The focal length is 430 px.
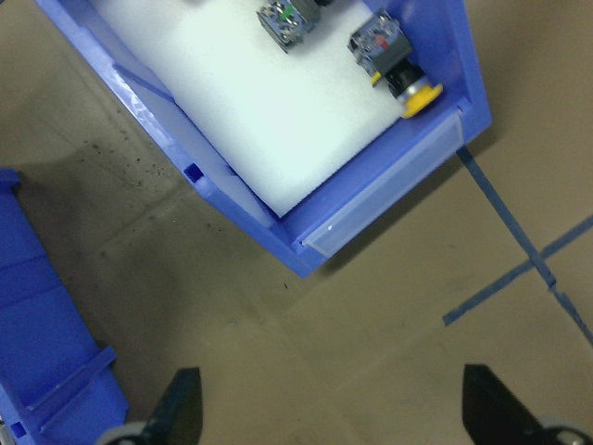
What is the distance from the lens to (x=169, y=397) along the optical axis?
12.4cm

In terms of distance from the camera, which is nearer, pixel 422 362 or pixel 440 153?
pixel 440 153

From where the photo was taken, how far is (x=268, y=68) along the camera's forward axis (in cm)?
37.1

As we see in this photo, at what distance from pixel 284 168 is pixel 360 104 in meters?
0.09

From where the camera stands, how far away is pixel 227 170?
35.0 cm

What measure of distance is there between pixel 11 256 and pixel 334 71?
0.31 metres

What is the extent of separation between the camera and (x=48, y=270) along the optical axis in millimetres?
396

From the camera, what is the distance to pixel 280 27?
335 millimetres

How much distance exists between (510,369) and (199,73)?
1.296 feet

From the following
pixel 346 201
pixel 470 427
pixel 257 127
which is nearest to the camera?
pixel 470 427

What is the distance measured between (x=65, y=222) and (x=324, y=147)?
253 mm

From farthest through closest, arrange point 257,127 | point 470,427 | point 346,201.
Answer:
point 257,127
point 346,201
point 470,427

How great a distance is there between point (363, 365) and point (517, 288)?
6.33 inches

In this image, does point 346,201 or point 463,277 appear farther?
point 463,277

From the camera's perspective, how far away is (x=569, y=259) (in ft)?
1.30

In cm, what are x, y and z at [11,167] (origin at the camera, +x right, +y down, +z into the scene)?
(-27.2, -5.1, 40.1)

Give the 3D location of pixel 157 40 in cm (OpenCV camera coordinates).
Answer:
(-12.3, -15.6, 36.8)

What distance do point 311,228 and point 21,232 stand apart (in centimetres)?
26.5

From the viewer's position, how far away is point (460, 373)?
408 millimetres

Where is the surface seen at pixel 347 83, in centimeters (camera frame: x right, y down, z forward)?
(4.1, -12.0, 37.2)

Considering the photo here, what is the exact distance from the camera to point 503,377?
16.03 inches

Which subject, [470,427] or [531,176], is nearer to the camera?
[470,427]

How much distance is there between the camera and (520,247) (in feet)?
1.30
